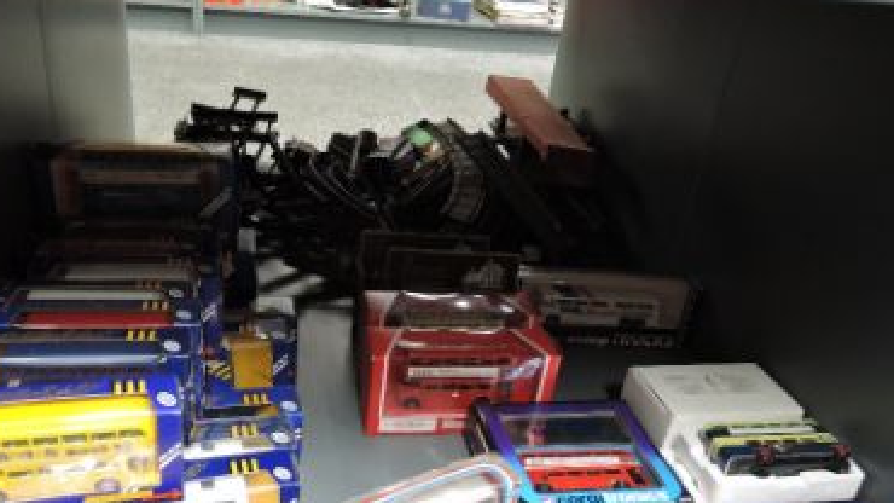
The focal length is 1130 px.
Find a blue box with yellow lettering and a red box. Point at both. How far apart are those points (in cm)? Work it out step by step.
Blue box with yellow lettering: pixel (51, 448), depth ≈ 64.8 cm
Red box: pixel (448, 361), depth ≈ 82.8 cm
Gap in the image plane ≈ 24.3 cm
Depth gap = 82.8 − 64.8 = 18.0 cm
Distance = √(gap in the image plane² + depth gap²) = √(24.3² + 18.0²) = 30.2 cm
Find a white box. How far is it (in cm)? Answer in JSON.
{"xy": [750, 484], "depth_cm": 77.2}
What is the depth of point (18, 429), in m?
0.639
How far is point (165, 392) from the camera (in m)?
0.657
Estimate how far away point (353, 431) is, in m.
0.866
